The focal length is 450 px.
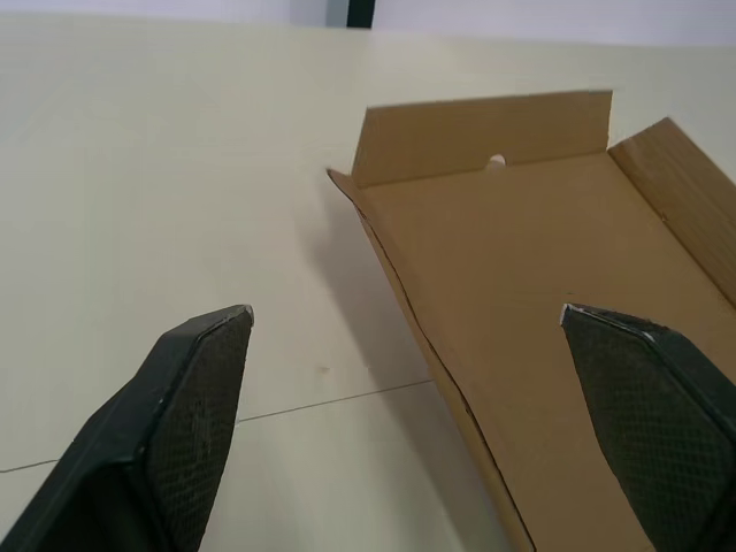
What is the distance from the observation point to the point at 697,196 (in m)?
0.265

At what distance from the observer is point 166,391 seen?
62 mm

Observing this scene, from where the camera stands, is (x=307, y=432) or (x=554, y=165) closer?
(x=307, y=432)

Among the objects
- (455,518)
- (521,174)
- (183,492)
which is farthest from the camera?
(521,174)

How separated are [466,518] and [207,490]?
0.125m

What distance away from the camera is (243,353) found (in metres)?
0.094

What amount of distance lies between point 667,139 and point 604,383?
25.7cm

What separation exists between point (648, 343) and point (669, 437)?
1.4 centimetres

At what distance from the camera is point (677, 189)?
27.3 centimetres

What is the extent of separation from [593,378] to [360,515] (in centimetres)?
11.1

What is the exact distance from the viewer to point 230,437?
0.085 m

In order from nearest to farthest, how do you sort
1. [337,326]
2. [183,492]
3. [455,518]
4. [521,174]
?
1. [183,492]
2. [455,518]
3. [337,326]
4. [521,174]

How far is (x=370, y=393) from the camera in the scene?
0.197m

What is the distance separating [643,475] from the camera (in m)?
0.072

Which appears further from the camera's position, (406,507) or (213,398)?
(406,507)

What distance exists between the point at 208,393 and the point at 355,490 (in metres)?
0.116

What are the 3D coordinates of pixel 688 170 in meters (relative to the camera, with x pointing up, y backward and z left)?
(0.063, -0.267, -0.190)

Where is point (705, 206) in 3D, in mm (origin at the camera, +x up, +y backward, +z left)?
(41, -262, -196)

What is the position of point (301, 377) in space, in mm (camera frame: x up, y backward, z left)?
(-44, -198, 30)

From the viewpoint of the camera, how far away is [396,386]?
0.657 feet

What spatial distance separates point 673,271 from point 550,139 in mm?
108

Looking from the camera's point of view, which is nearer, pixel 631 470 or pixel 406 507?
pixel 631 470

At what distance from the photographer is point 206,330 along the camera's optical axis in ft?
0.253
